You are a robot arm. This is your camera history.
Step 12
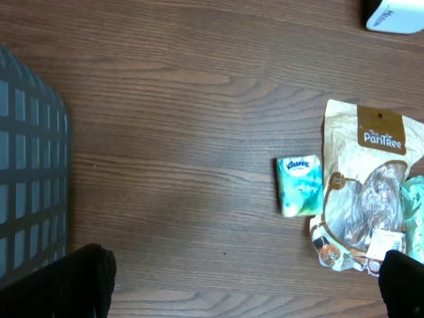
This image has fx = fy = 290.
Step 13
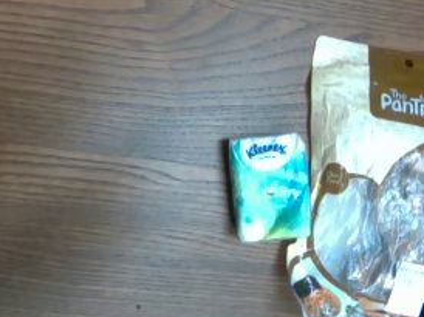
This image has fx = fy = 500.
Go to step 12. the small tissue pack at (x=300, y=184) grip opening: 55 millimetres
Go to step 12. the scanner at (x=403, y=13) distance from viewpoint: 373 millimetres
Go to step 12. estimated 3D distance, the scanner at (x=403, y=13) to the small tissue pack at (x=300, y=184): 262 millimetres
